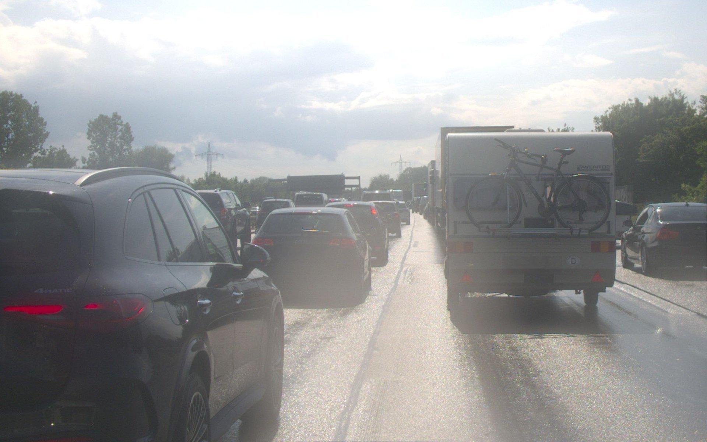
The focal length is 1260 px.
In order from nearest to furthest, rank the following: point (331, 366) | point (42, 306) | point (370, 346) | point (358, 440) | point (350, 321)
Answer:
1. point (42, 306)
2. point (358, 440)
3. point (331, 366)
4. point (370, 346)
5. point (350, 321)

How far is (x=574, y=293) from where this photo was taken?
53.3 ft

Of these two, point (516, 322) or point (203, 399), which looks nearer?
point (203, 399)

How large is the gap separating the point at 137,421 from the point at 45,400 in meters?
0.37

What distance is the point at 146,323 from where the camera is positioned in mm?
5012

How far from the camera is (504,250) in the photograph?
15.8 metres

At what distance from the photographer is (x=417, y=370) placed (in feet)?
36.5

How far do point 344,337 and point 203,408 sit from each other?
824 centimetres

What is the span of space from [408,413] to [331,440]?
1.18m

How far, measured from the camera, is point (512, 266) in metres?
15.8

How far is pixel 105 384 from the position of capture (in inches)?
179

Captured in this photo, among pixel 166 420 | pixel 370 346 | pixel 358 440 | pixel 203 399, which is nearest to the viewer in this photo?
pixel 166 420

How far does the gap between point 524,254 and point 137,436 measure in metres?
11.6

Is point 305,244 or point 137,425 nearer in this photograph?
point 137,425

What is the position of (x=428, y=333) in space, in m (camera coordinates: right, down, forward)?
(0.86, 1.31, 14.18)

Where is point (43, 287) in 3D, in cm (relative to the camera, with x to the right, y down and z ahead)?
(-115, 26, 472)

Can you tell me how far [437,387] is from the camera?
1017 centimetres

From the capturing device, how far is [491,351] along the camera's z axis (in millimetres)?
15830

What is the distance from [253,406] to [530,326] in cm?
878

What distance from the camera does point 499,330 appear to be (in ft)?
52.4

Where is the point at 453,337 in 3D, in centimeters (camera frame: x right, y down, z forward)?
(112, 131, 1383)

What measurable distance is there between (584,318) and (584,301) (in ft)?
0.75
